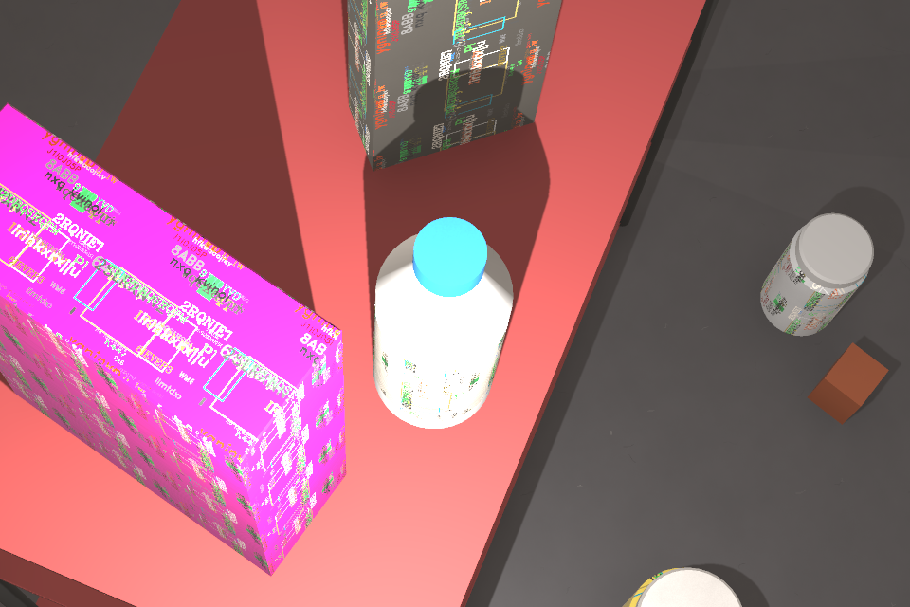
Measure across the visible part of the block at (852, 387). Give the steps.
True span ≈ 3.6 cm
Edges: (830, 369), (867, 399)
Span in pixels = sqrt((867 - 830)^2 + (399 - 369)^2) = 48 px
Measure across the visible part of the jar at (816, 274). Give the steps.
True span ≈ 6.0 cm
Edges: (783, 252), (849, 296)
Span in pixels = sqrt((849 - 783)^2 + (296 - 252)^2) = 79 px
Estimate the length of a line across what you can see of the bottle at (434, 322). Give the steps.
True span ≈ 5.7 cm
Edges: (375, 319), (506, 326)
Span in pixels = sqrt((506 - 375)^2 + (326 - 319)^2) = 131 px
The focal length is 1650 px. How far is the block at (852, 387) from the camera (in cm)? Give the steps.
Depth = focal length * true span / span in pixels = 1650 * 3.6 / 48 = 123.8 cm
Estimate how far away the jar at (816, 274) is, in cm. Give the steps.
Depth = focal length * true span / span in pixels = 1650 * 6.0 / 79 = 125.3 cm
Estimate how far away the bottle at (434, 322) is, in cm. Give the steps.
Depth = focal length * true span / span in pixels = 1650 * 5.7 / 131 = 71.8 cm
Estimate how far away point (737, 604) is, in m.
1.128
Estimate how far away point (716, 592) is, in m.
1.130
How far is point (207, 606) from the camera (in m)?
0.774
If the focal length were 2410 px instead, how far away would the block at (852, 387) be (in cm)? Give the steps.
Depth = focal length * true span / span in pixels = 2410 * 3.6 / 48 = 180.8 cm
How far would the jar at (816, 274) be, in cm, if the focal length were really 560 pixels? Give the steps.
Depth = focal length * true span / span in pixels = 560 * 6.0 / 79 = 42.5 cm
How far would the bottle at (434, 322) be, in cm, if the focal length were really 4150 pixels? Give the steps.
Depth = focal length * true span / span in pixels = 4150 * 5.7 / 131 = 180.6 cm
